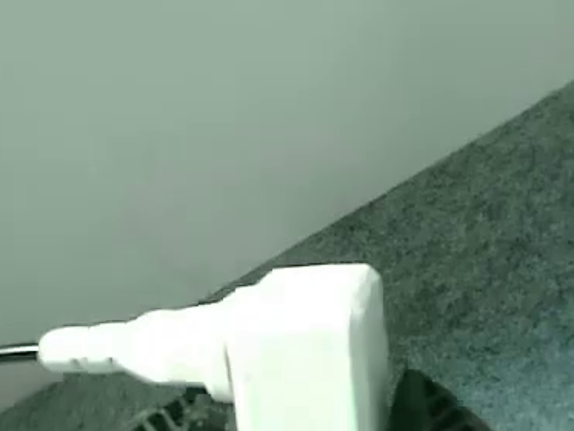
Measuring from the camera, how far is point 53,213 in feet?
1.069

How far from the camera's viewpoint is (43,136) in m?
0.289

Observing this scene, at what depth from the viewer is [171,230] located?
33.3cm

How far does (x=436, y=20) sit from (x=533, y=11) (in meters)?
0.031

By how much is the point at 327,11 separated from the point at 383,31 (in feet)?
0.070

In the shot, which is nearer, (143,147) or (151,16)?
(151,16)

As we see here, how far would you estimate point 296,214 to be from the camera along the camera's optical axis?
0.320m

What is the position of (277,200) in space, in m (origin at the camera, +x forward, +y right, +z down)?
(0.314, -0.004, -0.007)

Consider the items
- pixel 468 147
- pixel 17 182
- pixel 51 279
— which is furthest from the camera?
pixel 51 279

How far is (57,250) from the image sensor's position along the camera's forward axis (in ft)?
1.143

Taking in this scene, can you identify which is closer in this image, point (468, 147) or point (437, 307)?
point (437, 307)

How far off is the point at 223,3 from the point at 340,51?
4.5 cm

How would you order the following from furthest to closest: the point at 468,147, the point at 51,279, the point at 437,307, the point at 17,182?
the point at 51,279, the point at 17,182, the point at 468,147, the point at 437,307

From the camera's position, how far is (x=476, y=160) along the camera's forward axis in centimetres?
26.2

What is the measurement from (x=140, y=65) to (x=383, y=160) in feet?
0.344

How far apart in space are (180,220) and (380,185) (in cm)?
9.6

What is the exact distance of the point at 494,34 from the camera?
0.800 feet

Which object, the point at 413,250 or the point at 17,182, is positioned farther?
the point at 17,182

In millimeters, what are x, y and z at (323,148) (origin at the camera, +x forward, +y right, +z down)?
(289, 15, -28)

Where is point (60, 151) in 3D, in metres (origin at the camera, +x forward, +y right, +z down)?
(0.295, -0.095, -0.027)

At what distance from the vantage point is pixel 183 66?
0.259 metres

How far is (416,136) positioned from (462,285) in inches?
2.91

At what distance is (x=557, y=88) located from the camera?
0.818 feet
